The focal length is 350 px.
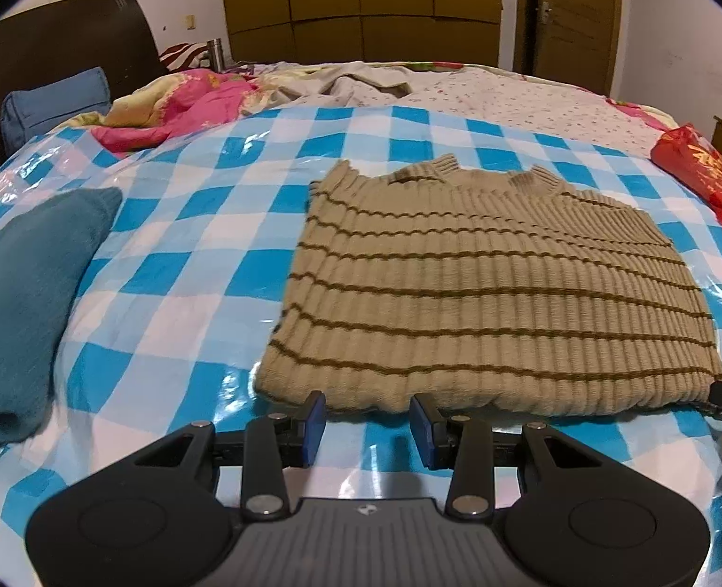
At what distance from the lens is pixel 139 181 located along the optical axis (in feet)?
1.24

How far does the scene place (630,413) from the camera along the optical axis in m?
0.17

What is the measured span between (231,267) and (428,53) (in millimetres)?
2200

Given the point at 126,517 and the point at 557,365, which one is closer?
the point at 126,517

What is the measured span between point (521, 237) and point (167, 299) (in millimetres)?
267

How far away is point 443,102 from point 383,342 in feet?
1.65

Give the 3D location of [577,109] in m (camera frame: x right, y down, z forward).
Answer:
(0.502, -0.444, 0.622)

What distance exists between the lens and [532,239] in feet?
0.74

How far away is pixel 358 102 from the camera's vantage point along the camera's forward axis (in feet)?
1.80

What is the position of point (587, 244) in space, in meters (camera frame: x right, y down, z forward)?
(0.180, -0.042, 0.236)

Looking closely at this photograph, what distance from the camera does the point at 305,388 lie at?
6.72 inches

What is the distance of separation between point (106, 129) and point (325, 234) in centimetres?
61.4

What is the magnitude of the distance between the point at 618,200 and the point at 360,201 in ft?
1.09

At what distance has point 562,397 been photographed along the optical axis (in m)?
0.16

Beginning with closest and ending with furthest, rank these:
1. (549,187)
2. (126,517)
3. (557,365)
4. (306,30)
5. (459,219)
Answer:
(126,517)
(557,365)
(459,219)
(549,187)
(306,30)

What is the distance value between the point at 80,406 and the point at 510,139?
56.8 centimetres

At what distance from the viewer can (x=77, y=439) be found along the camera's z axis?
154 millimetres

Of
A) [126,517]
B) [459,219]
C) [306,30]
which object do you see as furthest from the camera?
[306,30]

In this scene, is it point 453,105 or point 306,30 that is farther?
point 306,30

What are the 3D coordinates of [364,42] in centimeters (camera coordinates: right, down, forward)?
(1.5, -156.9, 176.8)

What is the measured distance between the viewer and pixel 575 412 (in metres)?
0.17

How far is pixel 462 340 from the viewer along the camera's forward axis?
18.9cm

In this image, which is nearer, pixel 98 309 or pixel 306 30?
pixel 98 309
